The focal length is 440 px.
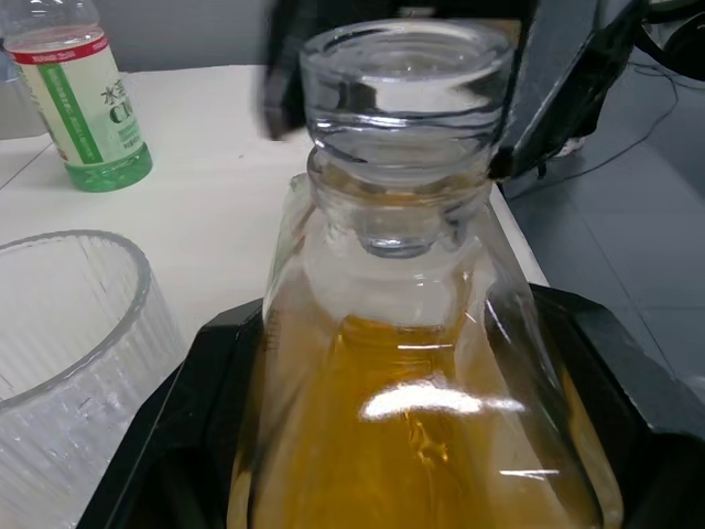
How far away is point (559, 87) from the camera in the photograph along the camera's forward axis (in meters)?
0.063

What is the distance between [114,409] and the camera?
0.113 m

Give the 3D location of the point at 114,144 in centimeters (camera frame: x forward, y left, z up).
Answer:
(32.2, 17.8, 8.9)

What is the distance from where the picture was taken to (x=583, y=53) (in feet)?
0.212

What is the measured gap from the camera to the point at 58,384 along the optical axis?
0.319ft

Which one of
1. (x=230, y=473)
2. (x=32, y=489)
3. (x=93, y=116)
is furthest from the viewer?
(x=93, y=116)

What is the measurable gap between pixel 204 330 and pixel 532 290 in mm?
61

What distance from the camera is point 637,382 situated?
6.1 centimetres

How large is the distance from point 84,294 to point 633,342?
6.07 inches

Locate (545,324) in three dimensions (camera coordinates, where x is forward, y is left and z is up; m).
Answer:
(0.077, -0.034, -0.011)

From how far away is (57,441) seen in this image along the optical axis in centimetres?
10.5

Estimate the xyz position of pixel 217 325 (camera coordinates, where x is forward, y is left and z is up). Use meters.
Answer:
(0.079, 0.024, -0.011)

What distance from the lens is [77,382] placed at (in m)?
0.101

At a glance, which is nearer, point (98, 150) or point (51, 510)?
point (51, 510)

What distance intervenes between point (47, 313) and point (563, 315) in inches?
6.06

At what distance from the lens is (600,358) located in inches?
2.57

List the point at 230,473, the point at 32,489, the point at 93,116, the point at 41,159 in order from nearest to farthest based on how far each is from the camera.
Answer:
1. the point at 230,473
2. the point at 32,489
3. the point at 93,116
4. the point at 41,159

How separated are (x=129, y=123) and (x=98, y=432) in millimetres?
286

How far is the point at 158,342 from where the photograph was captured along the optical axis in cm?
12.7

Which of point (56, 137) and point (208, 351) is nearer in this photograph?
point (208, 351)

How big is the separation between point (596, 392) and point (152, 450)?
65 mm

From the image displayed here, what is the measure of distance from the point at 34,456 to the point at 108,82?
287 millimetres
